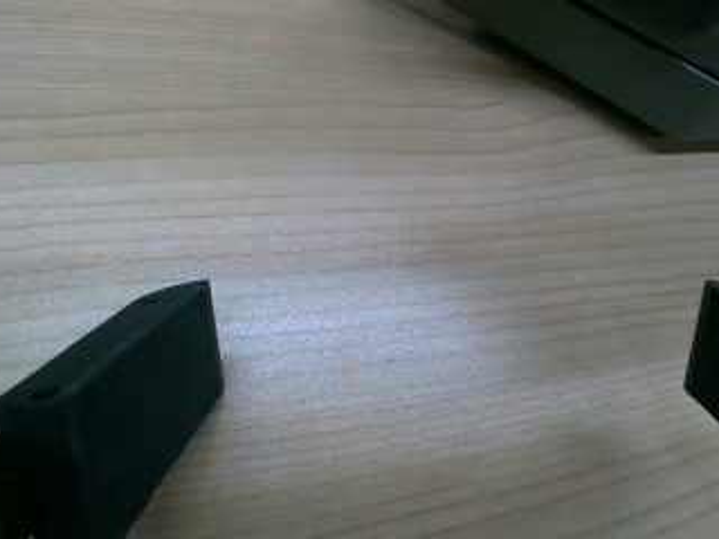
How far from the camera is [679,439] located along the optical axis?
0.129 m

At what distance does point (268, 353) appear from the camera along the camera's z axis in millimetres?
130

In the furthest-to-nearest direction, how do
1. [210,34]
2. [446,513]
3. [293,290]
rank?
[210,34], [293,290], [446,513]

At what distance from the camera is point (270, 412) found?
0.122 m

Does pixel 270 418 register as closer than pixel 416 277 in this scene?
Yes

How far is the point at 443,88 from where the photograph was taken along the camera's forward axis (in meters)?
0.196

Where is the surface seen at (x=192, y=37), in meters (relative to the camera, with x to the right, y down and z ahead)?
(-0.064, -0.089, 0.193)

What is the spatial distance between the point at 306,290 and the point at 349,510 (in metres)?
0.058

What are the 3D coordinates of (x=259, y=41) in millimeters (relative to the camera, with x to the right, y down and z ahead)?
(-39, -90, 197)

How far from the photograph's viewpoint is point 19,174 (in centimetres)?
15.0

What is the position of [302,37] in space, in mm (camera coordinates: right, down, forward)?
(-23, -95, 202)

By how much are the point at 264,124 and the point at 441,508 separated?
0.436 ft

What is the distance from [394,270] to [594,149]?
106 mm

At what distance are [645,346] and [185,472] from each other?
13.3 centimetres

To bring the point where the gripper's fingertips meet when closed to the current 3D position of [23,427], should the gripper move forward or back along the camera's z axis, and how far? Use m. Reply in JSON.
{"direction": "back", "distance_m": 0.053}

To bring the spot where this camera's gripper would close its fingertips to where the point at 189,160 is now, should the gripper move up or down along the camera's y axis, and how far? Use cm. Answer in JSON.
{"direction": "up", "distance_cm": 4.2}

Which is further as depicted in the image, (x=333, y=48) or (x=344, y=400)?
(x=333, y=48)

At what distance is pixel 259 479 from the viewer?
0.373 ft

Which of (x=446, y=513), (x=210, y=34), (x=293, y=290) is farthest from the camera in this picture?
(x=210, y=34)

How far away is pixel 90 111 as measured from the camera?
16.6 cm

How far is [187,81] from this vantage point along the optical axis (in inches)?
7.05

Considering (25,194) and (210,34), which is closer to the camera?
(25,194)

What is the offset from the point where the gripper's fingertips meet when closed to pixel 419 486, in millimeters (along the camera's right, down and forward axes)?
(-6, 45, 4)

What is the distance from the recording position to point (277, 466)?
0.116 meters

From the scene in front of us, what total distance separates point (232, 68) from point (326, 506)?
154 mm

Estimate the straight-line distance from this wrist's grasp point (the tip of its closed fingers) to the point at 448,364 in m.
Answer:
0.029

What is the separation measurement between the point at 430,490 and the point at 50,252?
0.117 meters
